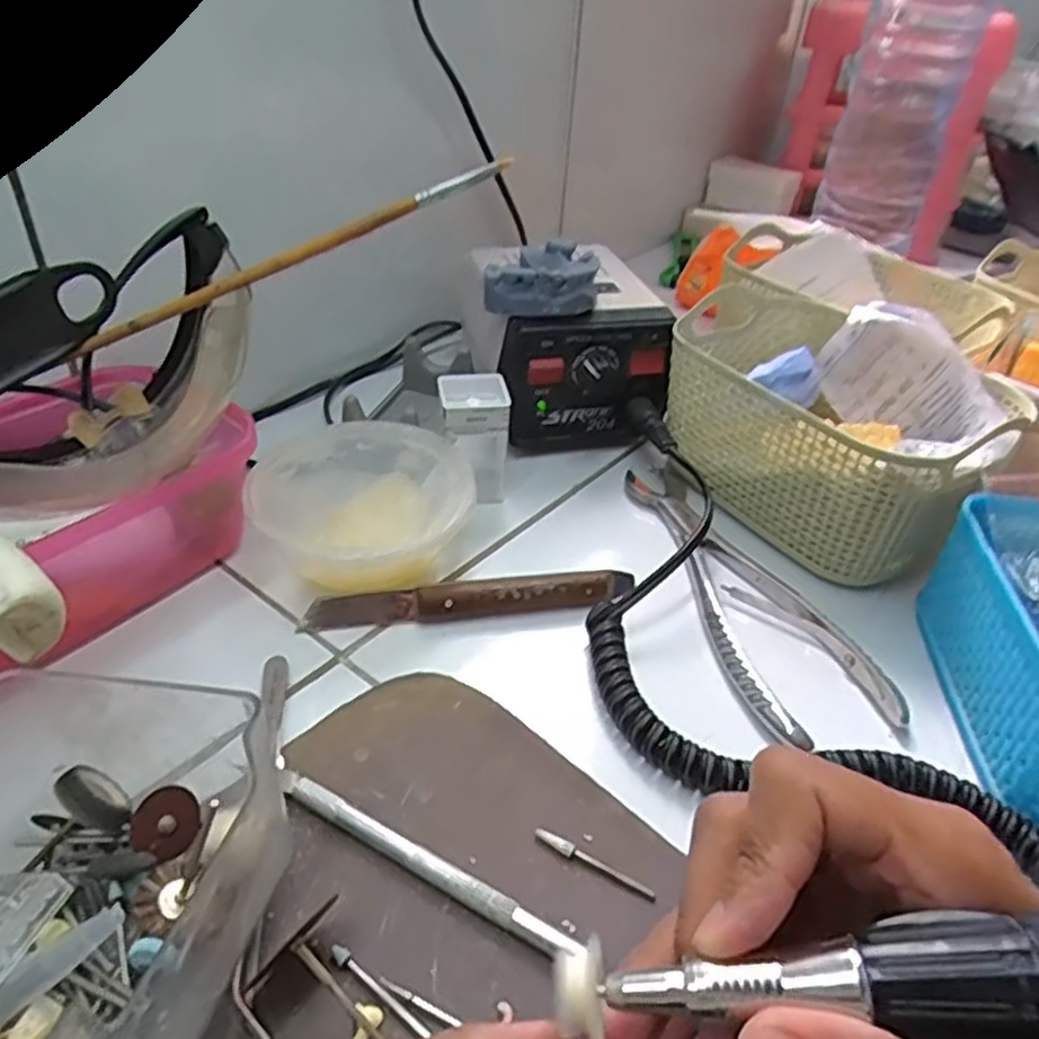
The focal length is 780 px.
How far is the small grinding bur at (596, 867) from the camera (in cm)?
26.4
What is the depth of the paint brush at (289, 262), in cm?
32.9
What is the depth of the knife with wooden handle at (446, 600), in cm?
35.6
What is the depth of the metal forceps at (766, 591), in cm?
38.0
